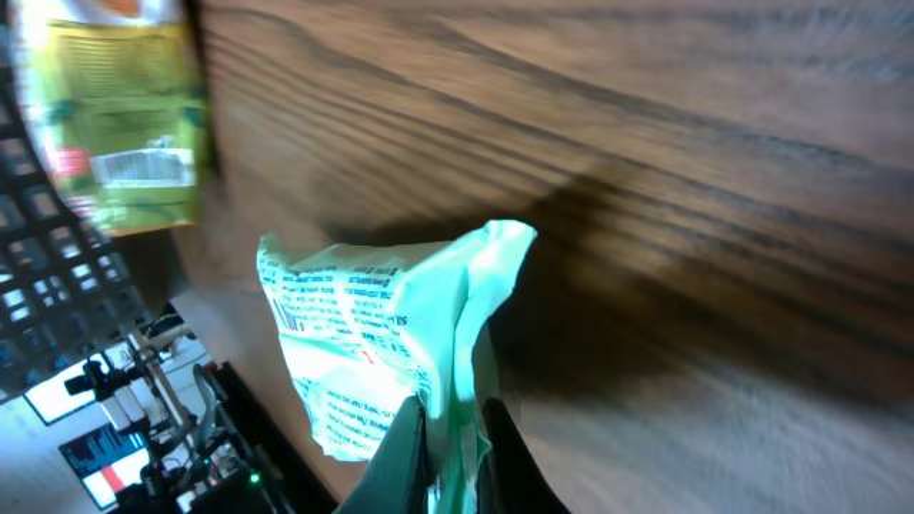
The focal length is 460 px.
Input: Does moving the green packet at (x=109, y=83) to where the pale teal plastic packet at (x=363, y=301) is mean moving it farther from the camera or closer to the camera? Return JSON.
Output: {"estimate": "closer"}
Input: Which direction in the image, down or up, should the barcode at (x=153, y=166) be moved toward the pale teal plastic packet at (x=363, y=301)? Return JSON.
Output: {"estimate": "down"}
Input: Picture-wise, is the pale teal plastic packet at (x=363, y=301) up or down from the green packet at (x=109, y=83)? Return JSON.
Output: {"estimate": "down"}
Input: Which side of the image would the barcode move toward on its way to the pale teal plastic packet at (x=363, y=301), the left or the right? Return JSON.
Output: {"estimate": "right"}
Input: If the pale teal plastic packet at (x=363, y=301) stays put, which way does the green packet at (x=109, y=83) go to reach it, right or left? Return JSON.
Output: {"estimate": "right"}
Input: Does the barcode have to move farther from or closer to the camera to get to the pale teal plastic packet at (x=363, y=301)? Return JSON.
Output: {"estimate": "closer"}
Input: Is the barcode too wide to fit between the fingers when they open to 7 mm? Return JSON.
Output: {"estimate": true}
